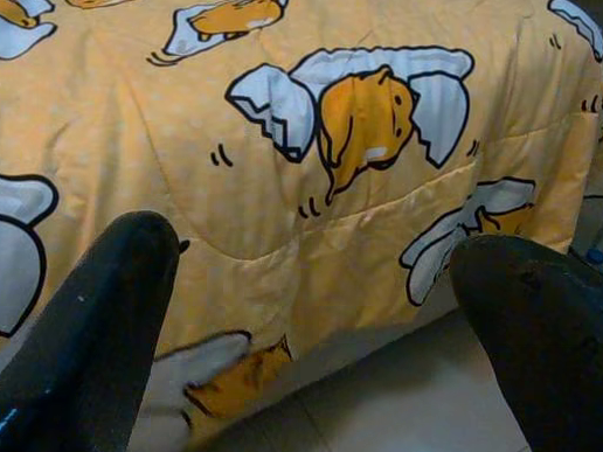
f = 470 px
Operator: The draped blanket at x=293, y=167 or the spot at x=471, y=254: which one is nearer the camera? Format: JSON
Robot: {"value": "spot at x=471, y=254"}
Operator: What's the range from the camera to the spot at x=289, y=22? I need it in centimeters. Format: JSON
Robot: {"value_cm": 61.2}
Operator: Camera-to-spot at x=83, y=312 range? I need it in centimeters. Format: JSON
Robot: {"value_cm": 6.1}
Operator: Depth of the spot at x=97, y=109 from the viewer? I need it in centimeters. Format: JSON
Robot: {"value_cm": 44.7}
Operator: How far does the camera sit from the spot at x=312, y=78? I need it in centimeters. Format: JSON
Robot: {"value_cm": 53.3}
Operator: Between the draped blanket at x=293, y=167 and the spot at x=223, y=357, what's the distance? I need it in centimeters. Format: JSON
Robot: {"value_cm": 24.4}
Operator: Of the two, the spot at x=247, y=137 and the spot at x=223, y=357, which is closest to the camera? Format: JSON
Robot: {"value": "spot at x=247, y=137"}
